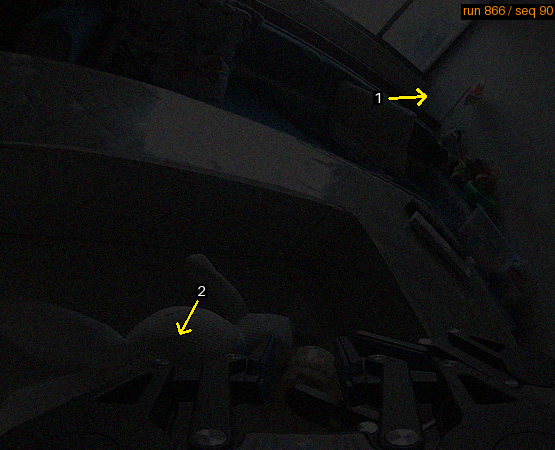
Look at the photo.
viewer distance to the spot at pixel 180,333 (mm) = 135
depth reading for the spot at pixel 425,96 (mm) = 2641
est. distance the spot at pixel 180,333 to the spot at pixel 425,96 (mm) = 3112
